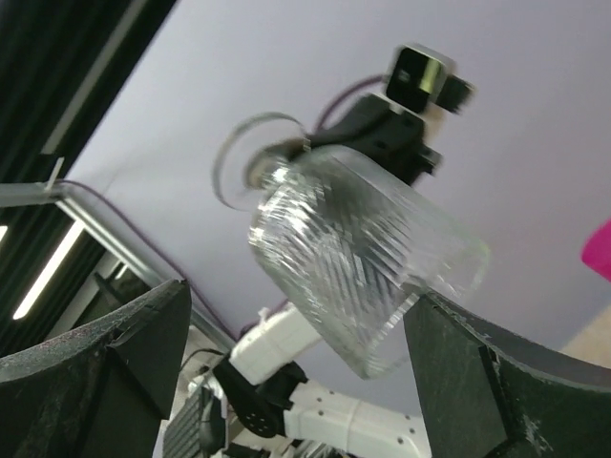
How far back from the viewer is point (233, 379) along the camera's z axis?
1.733 ft

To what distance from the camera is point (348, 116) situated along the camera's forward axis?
289 millimetres

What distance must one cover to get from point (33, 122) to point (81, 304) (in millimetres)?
2178

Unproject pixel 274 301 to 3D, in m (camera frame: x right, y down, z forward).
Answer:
(-0.062, 0.145, 0.818)

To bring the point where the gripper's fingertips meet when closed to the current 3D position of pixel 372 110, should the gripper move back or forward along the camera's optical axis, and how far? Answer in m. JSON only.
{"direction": "forward", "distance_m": 0.145}

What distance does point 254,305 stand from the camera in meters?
0.826

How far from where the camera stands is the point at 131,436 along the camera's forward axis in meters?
0.097

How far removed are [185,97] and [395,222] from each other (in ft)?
2.473

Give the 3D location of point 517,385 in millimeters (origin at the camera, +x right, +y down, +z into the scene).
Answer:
(36, 27, 70)

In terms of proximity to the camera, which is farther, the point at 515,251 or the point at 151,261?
the point at 151,261

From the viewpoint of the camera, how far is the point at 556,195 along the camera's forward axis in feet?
2.285

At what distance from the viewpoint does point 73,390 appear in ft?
0.240

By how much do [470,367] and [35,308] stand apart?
13.283 feet

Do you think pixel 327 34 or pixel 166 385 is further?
pixel 327 34

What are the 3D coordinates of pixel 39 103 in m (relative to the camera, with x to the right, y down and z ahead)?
(-1.327, -0.626, 2.037)

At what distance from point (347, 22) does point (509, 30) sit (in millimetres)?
270

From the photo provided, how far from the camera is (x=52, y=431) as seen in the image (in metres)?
0.067

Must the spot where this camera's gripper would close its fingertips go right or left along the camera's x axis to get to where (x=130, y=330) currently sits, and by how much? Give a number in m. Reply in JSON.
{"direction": "left", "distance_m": 0.037}

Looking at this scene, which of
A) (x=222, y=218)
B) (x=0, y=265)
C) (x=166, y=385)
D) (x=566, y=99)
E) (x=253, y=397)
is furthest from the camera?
(x=0, y=265)

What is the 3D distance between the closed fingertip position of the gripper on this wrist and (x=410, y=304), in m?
0.043

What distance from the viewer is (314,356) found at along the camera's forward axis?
2.678 ft

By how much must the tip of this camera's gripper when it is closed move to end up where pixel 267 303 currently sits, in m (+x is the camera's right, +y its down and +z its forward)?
(-0.071, 0.127, 0.672)

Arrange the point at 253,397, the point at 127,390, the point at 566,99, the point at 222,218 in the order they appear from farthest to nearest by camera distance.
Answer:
the point at 222,218 → the point at 566,99 → the point at 253,397 → the point at 127,390

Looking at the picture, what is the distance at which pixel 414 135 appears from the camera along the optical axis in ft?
0.924

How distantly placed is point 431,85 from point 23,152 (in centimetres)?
245.9

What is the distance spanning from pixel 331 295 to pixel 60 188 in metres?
0.869
